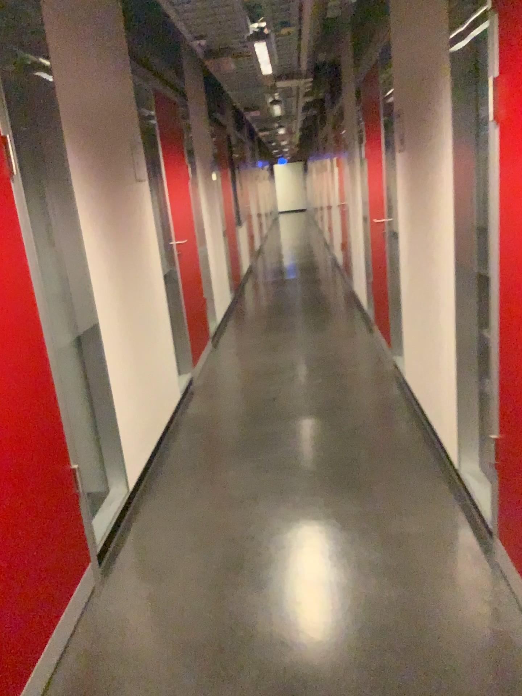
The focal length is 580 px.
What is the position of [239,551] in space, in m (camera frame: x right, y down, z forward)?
(-0.08, 0.84, 2.31)

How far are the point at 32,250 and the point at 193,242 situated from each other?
2.83m

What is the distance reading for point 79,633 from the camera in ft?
6.47

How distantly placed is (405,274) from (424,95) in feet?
3.68

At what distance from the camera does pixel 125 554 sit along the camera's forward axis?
237 centimetres

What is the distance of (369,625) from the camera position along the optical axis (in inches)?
73.3

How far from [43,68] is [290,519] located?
6.73 ft

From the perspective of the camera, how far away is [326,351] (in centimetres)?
480

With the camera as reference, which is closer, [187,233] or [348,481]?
[348,481]

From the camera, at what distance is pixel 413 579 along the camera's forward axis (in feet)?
6.74

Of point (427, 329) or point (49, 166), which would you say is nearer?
point (49, 166)

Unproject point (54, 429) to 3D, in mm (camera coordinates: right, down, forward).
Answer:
(-696, 302, 1974)

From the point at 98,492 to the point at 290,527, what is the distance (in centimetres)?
89

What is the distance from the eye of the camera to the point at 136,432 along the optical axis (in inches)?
116

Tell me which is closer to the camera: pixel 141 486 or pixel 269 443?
pixel 141 486

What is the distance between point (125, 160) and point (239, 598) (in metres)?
2.24

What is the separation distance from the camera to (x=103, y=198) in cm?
271

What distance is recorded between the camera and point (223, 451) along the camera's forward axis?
3225mm

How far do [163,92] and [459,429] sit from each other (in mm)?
3117

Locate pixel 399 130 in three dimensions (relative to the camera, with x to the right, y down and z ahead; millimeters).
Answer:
(761, -1142, 3172)

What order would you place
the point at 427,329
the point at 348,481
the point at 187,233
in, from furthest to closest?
the point at 187,233 → the point at 427,329 → the point at 348,481

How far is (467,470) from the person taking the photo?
248 centimetres

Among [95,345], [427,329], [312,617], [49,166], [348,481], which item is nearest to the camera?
[312,617]
